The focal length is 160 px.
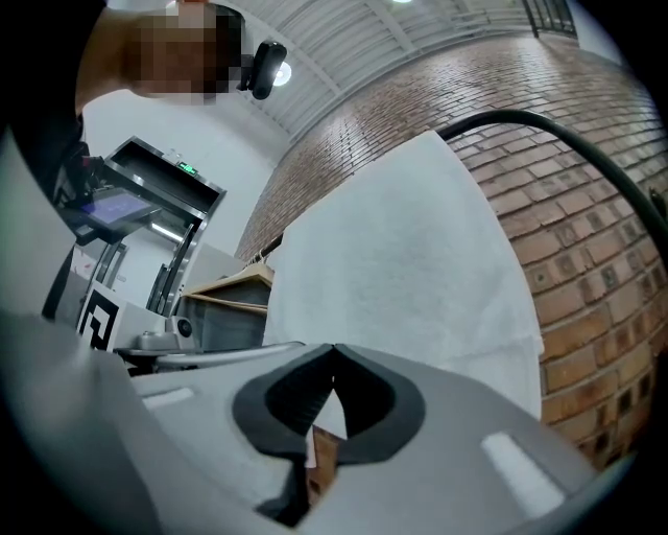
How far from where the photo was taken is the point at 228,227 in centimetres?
202.3

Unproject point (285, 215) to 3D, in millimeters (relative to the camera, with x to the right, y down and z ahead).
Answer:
(-366, -365, 1119)

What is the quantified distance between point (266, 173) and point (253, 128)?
161.6cm

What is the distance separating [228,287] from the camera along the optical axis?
1.504 ft

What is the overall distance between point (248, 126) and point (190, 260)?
357.9 centimetres

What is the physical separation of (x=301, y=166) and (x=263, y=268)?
1480mm

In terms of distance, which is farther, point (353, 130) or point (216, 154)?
point (216, 154)

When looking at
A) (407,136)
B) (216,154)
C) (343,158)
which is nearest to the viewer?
(407,136)

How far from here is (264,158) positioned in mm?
2980

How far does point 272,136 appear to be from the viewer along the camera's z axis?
129.86 inches

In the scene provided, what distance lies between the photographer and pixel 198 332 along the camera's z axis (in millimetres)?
361

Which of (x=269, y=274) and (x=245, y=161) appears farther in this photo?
(x=245, y=161)

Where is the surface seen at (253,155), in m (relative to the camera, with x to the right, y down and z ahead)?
(-1.750, -2.351, 2.768)

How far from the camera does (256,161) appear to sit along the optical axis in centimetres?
278.4

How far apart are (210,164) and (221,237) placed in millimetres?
1457

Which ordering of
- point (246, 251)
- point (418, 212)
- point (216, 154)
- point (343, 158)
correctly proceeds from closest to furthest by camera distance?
point (418, 212) → point (343, 158) → point (246, 251) → point (216, 154)

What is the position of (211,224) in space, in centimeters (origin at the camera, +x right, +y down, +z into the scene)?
(-173.8, -57.3, 186.0)

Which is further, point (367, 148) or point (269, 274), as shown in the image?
point (367, 148)

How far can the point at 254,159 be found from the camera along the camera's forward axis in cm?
276.2

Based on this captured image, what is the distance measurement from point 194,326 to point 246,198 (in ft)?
8.712

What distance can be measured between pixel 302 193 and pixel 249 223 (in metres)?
1.372

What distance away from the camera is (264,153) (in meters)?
3.016

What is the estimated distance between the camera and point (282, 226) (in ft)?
3.510
